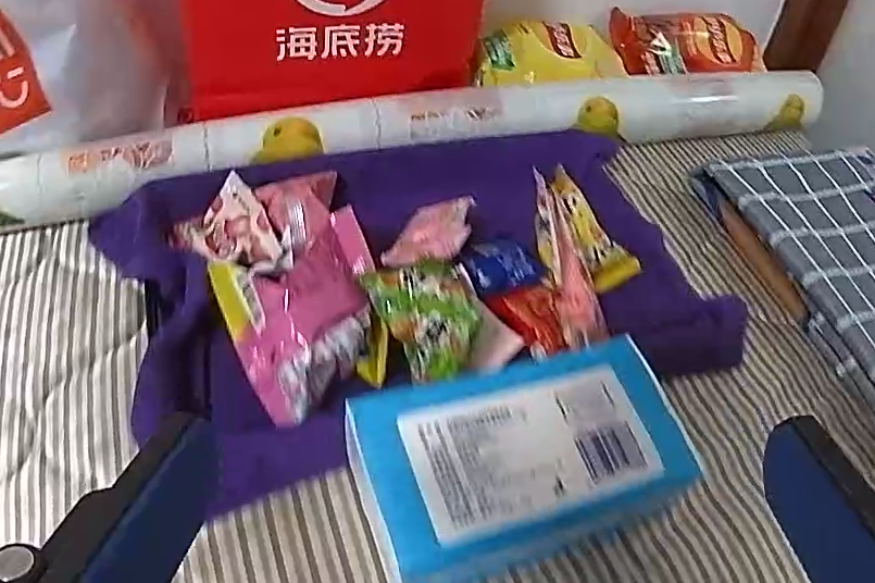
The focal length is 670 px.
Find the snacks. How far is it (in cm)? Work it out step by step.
Location: (396, 292)
Endpoints: (389, 339), (472, 291)
Size in the image = sqrt((472 - 389)**2 + (339 - 291)**2) = 96 px
True size ~ 5.3 cm
Distance from the camera = focal length * true size / size in the image = 670 * 5.3 / 96 = 37.0 cm
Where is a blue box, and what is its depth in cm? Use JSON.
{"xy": [519, 470], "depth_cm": 28.5}
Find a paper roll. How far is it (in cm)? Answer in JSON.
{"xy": [350, 144], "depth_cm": 46.4}
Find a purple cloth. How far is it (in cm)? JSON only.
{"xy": [676, 323], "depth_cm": 40.5}
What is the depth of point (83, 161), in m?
0.389
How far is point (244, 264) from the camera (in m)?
0.385
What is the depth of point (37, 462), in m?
0.291
